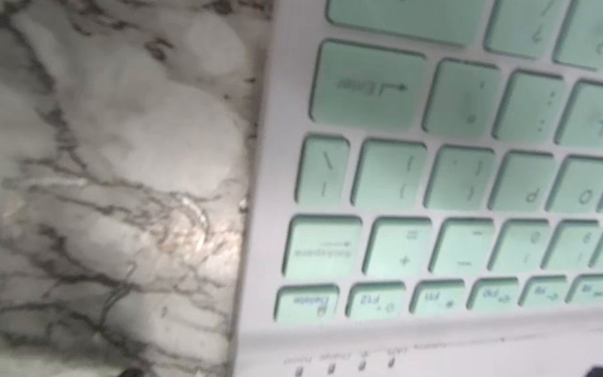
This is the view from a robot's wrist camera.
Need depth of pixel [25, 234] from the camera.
Approx. 3.5 inches
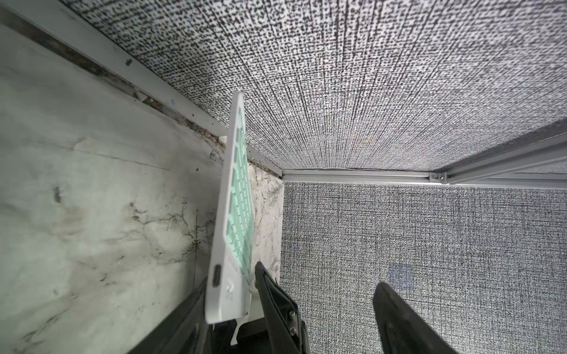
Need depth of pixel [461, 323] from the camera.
Approx. 21.0 inches
